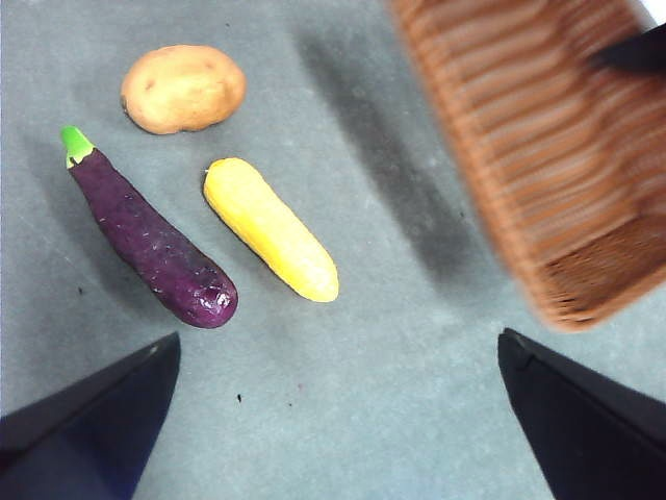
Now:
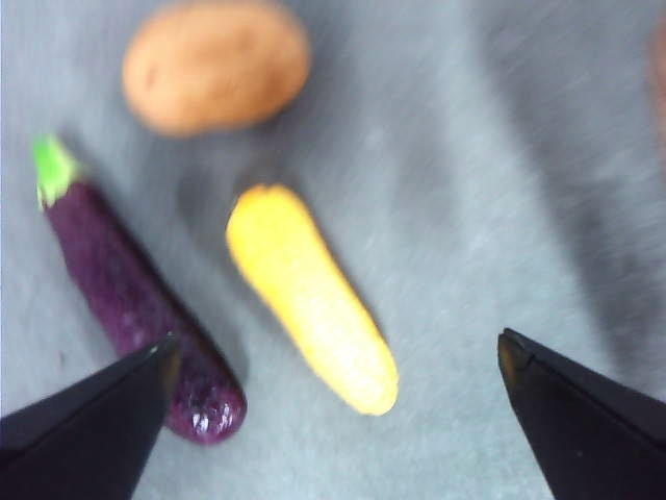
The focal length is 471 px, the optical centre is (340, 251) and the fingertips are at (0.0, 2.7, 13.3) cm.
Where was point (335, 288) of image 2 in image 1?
[288, 214]
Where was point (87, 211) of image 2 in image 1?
[108, 167]
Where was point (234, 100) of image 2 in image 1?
[204, 100]
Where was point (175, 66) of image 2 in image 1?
[167, 76]
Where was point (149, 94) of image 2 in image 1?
[147, 95]
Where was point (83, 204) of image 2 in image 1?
[104, 162]
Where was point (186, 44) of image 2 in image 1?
[173, 63]
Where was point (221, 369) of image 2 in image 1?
[216, 268]
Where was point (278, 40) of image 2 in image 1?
[229, 68]
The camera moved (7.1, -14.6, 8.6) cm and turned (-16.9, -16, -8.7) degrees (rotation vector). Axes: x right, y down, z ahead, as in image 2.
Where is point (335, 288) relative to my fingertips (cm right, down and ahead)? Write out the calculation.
Same point in image 1: (288, 214)
Lens distortion: small
Without the rotation = (288, 214) rotated by (16.9, 16, 8.7) degrees = (440, 67)
Parallax in y = 67 - 288 = -221 px
Pixels from centre = 67 - 251 = -184 px
Depth = (focal length × move down - pixels from centre × move ahead) / parallax = (471 × (-14.6) - (-184) × 8.6) / (-221) = (-6876.6 - (-1582.4)) / (-221) = -5294.2 / (-221) = 24.0 cm
Right of the camera = (x - centre x) × depth / focal length = (335 - 340) × 24.0 / 471 = -0.3 cm
Down from the camera = (y - centre y) × depth / focal length = (288 - 251) × 24.0 / 471 = 1.9 cm
From the fingertips = (right, down, depth) - fingertips = (-0.3, 1.9, 24.0) - (0.0, 2.7, 13.3) = (-0.3, -0.8, 10.7) cm
Is that point where the fingertips would close? no
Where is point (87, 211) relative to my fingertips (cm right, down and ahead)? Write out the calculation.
Same point in image 1: (108, 167)
Lens distortion: small
Without the rotation = (108, 167) rotated by (16.9, 16, 8.7) degrees = (265, 0)
Parallax in y = 0 - 211 = -211 px
Pixels from centre = 0 - 251 = -251 px
Depth = (focal length × move down - pixels from centre × move ahead) / parallax = (471 × (-14.6) - (-251) × 8.6) / (-211) = (-6876.6 - (-2158.6)) / (-211) = -4718 / (-211) = 22.4 cm
Right of the camera = (x - centre x) × depth / focal length = (87 - 340) × 22.4 / 471 = -12.0 cm
Down from the camera = (y - centre y) × depth / focal length = (211 - 251) × 22.4 / 471 = -1.9 cm
From the fingertips = (right, down, depth) - fingertips = (-12.0, -1.9, 22.4) - (0.0, 2.7, 13.3) = (-12.0, -4.6, 9.1) cm
Is that point where the fingertips would close? no
